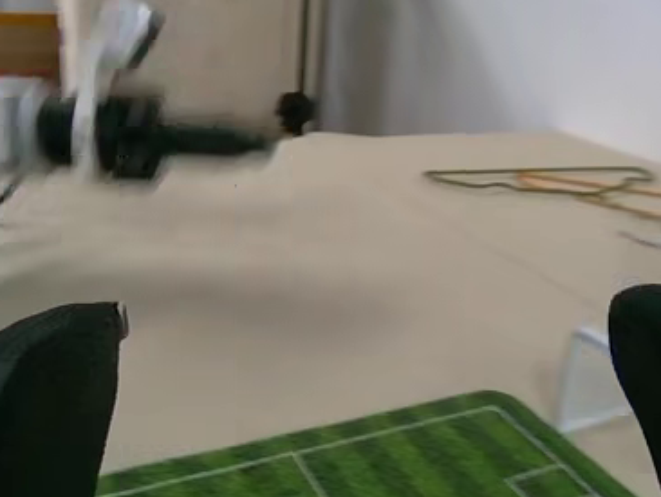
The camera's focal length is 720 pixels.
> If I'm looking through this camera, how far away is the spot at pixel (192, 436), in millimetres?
The camera is 306 mm from the spot at pixel (192, 436).
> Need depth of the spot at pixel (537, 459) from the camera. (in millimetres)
The spot at pixel (537, 459) sits about 302 mm away.
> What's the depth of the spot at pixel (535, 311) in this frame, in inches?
17.5 in, roughly.
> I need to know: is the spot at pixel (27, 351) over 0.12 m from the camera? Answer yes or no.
no
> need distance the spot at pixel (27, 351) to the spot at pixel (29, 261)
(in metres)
About 0.427 m apart.
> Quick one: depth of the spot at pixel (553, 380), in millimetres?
369 mm or so.
